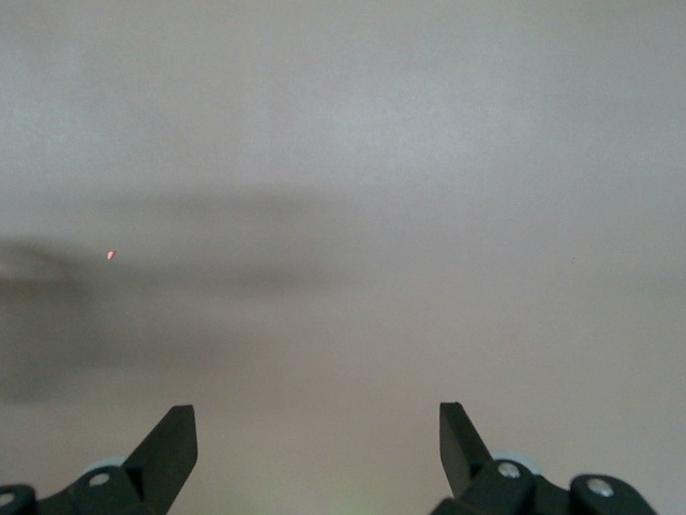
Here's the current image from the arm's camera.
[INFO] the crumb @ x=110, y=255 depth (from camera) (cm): 57.4
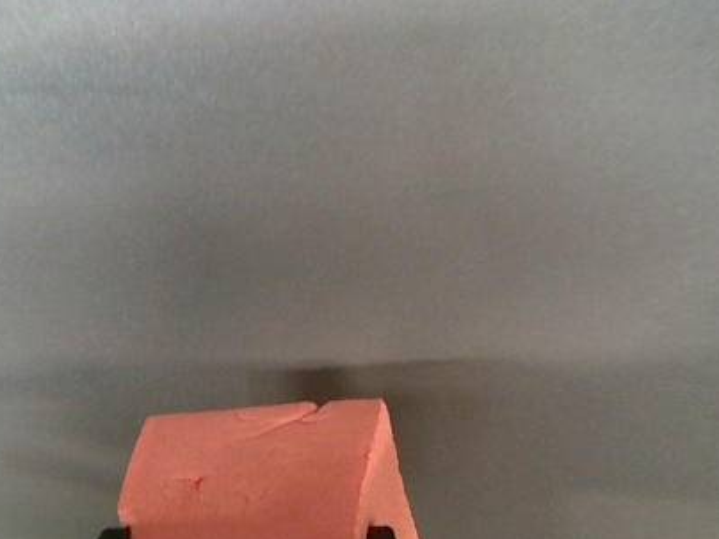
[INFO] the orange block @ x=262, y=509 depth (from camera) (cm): 13.7
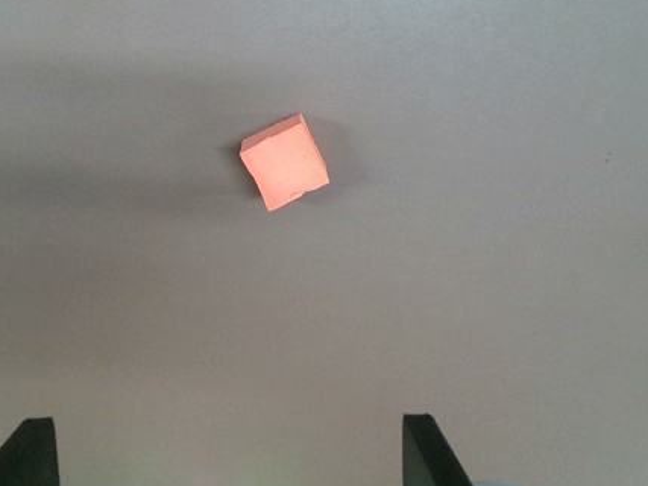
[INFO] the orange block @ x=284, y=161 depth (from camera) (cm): 51.4
